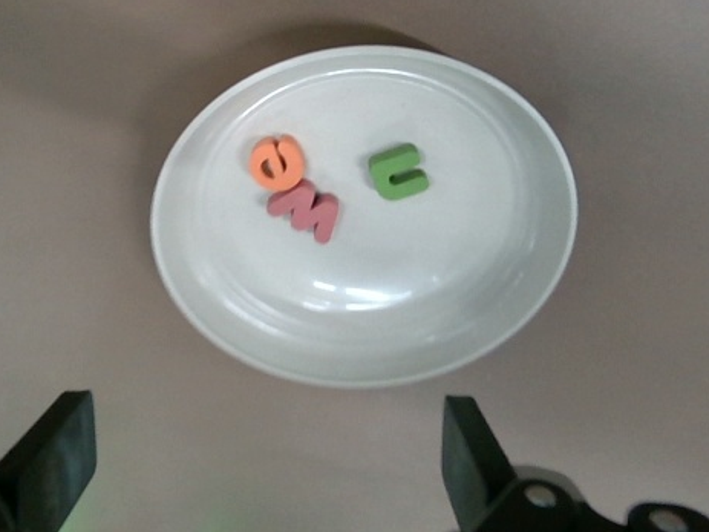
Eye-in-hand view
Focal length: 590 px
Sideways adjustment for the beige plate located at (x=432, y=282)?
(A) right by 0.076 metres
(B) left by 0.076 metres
A
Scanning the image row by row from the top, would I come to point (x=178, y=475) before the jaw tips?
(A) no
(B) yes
A
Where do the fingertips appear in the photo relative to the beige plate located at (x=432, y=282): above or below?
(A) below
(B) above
A
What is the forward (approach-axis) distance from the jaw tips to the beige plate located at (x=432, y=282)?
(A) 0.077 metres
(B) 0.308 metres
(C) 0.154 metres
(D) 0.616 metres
C
